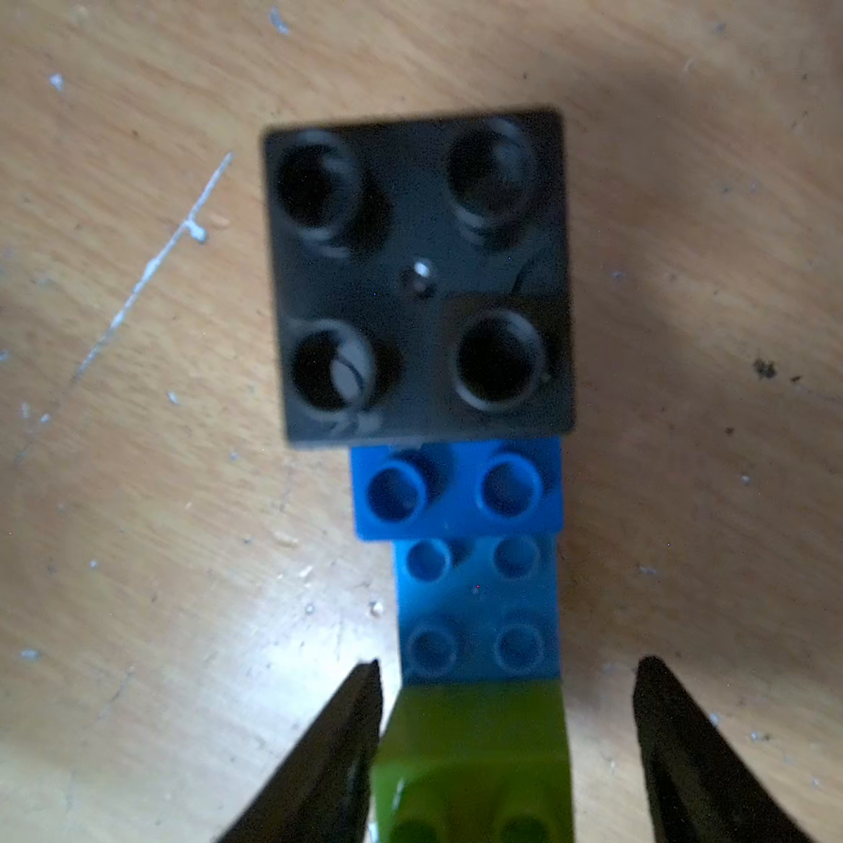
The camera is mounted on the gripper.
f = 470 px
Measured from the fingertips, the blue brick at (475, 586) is 1.0 inches away.
